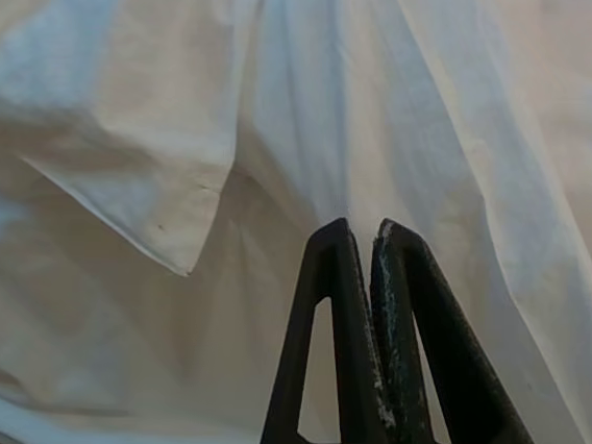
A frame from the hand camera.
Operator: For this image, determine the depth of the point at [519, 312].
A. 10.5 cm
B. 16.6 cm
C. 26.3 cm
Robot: C
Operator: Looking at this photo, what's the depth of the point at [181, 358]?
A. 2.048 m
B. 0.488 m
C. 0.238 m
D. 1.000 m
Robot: B
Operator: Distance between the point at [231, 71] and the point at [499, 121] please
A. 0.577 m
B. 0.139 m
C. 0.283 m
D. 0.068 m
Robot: B
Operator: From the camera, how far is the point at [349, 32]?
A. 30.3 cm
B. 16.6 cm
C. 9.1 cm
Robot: A
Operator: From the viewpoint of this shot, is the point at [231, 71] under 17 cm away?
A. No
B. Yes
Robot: A
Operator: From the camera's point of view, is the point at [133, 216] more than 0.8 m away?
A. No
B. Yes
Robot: A
